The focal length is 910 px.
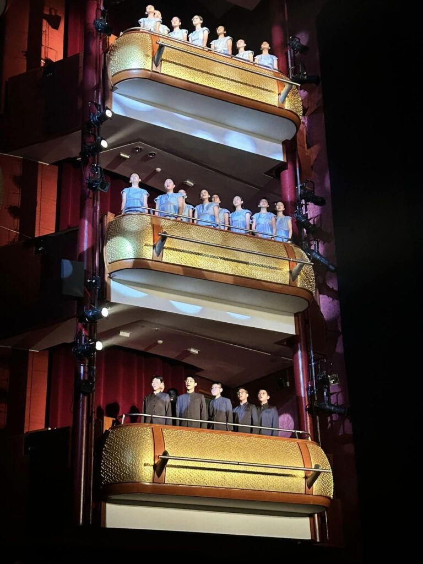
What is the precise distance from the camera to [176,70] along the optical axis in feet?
44.1

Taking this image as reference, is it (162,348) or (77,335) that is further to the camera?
(162,348)

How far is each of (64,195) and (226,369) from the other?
151 inches

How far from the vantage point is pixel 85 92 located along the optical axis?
43.1 ft

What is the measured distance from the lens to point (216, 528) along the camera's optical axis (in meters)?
11.5

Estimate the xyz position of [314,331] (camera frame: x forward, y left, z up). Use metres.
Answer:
(13.87, -1.57, -0.75)

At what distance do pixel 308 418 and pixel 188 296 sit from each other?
2428 mm

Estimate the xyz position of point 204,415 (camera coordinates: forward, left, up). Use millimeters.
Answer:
(11945, 90, -1739)

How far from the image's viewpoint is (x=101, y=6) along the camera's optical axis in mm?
13531

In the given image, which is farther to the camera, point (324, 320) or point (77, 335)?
point (324, 320)

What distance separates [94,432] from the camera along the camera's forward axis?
11.4 meters

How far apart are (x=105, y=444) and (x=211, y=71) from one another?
5916mm

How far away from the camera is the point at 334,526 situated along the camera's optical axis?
1241cm

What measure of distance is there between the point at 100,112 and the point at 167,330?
10.9 feet

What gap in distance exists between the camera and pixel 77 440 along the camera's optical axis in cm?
1126

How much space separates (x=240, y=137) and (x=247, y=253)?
7.55 feet

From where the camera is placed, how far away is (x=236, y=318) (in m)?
13.1

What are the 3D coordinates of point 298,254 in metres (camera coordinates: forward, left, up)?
(13.45, -1.28, 0.40)

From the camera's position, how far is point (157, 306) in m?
12.6

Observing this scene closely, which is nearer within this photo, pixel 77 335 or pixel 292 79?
pixel 77 335

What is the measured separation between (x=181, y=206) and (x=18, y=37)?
4299 millimetres
